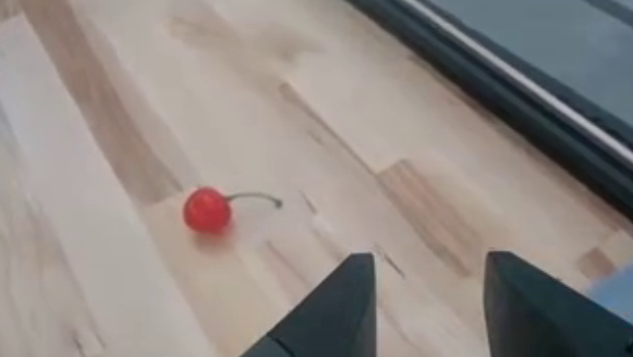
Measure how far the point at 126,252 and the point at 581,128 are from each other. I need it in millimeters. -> 276
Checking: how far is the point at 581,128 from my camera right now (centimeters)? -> 37.6
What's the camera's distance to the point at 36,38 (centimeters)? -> 52.5
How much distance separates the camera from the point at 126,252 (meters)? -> 0.365
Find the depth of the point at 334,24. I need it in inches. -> 20.0
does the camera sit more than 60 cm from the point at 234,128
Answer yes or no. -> No.
